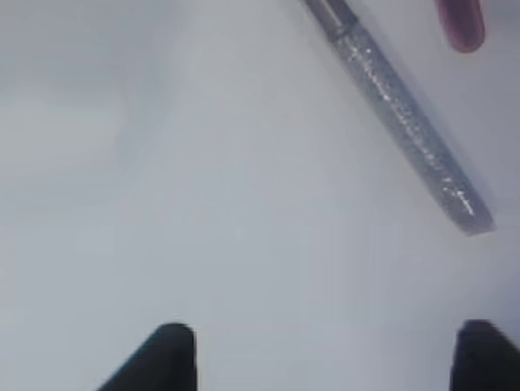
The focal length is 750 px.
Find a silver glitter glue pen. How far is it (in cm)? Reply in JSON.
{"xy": [356, 45], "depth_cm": 27.9}
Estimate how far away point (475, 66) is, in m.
0.30
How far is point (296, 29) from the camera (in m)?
0.28
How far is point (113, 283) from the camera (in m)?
0.29
